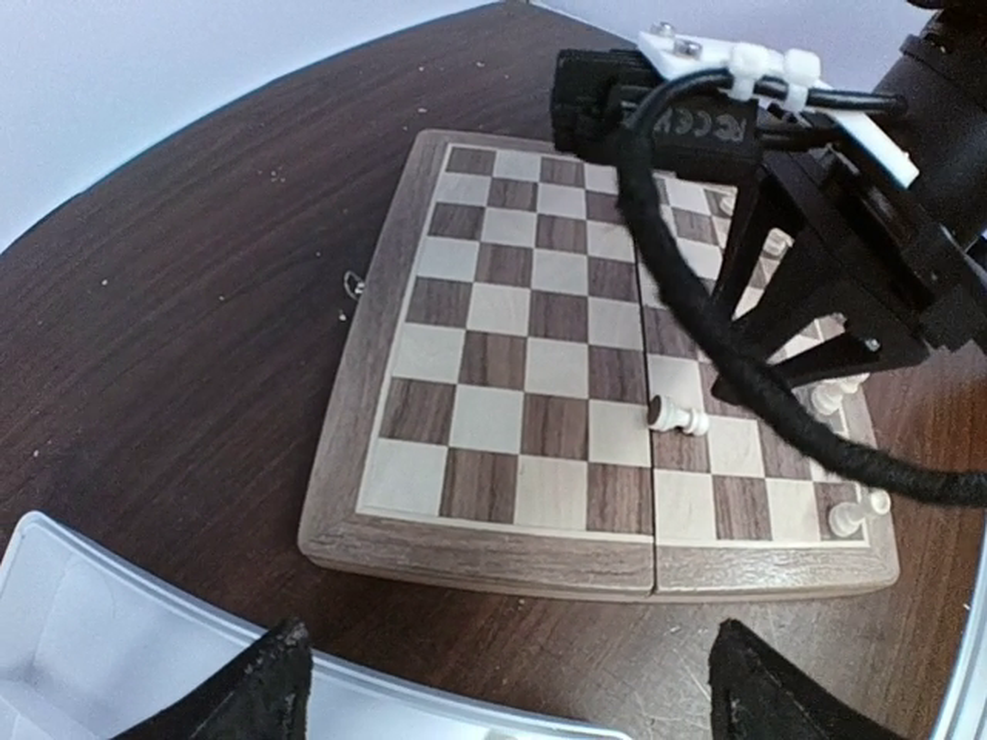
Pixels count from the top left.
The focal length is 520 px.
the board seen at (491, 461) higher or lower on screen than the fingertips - higher
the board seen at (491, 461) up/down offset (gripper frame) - down: 30 mm
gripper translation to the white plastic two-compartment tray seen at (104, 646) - left: 183 mm / down: 88 mm / forward: 37 mm
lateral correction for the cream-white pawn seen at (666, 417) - right
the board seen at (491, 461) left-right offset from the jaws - left: 9 mm
